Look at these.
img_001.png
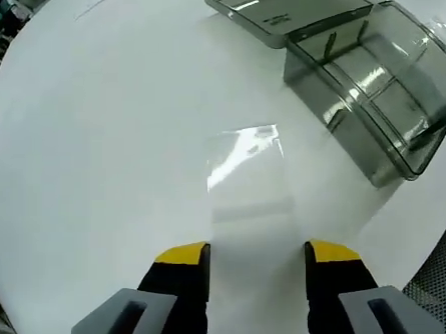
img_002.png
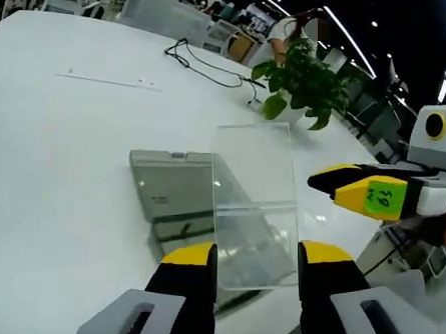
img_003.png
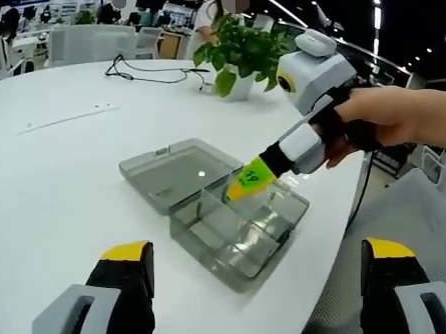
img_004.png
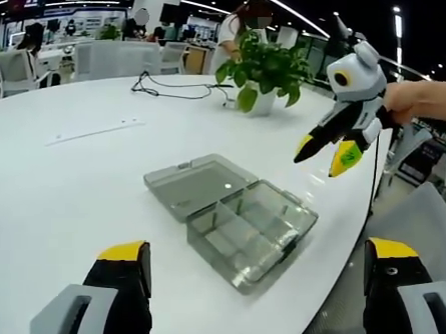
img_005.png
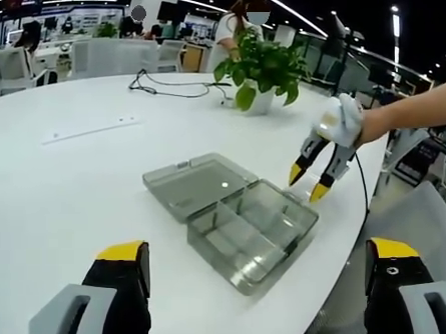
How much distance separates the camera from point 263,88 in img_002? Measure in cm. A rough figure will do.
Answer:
99
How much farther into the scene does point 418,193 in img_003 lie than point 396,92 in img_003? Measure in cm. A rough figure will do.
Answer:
8
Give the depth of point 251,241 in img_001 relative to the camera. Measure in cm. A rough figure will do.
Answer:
12
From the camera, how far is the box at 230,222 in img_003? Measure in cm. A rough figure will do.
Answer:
28
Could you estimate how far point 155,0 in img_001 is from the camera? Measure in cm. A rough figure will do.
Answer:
21
